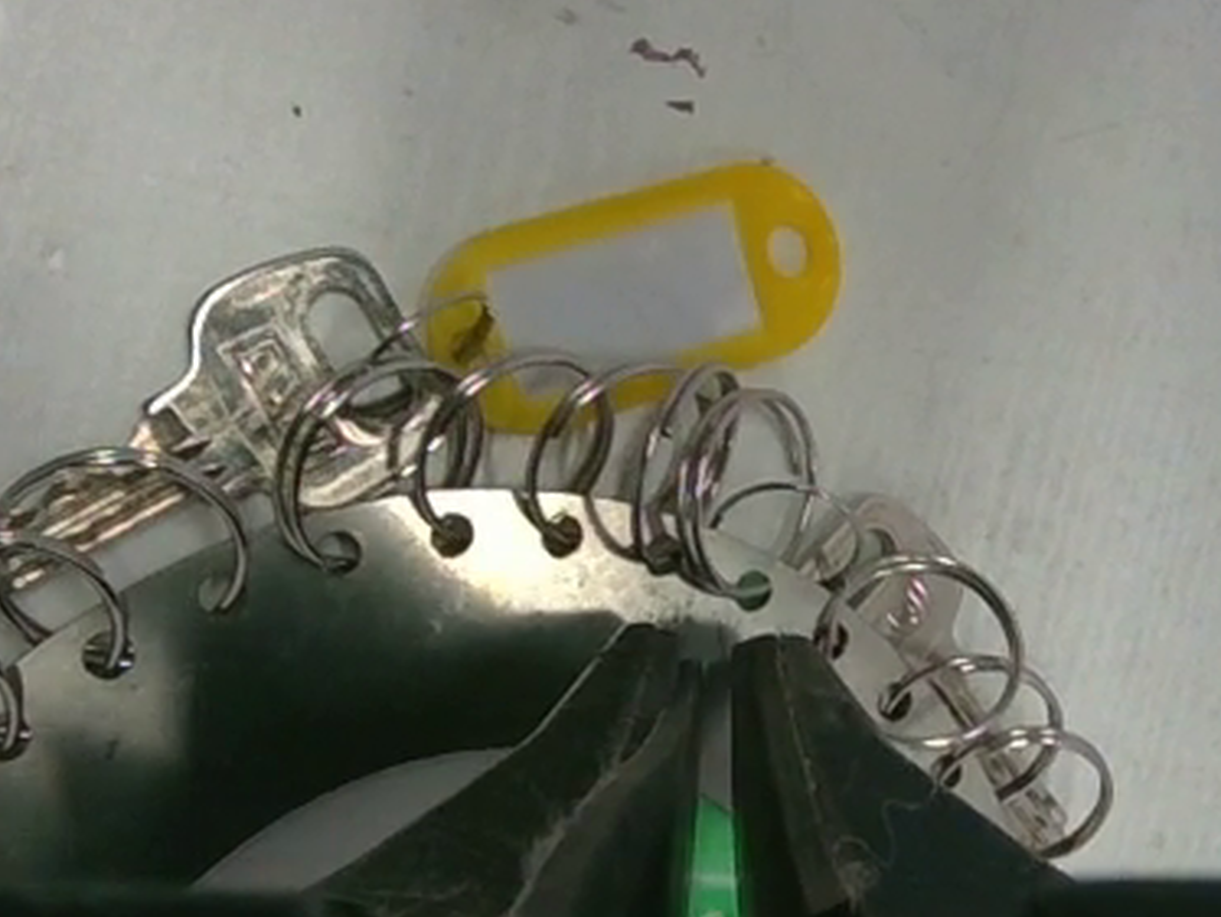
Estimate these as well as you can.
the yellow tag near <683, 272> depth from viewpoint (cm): 16
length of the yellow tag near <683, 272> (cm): 5
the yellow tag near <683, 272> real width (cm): 2
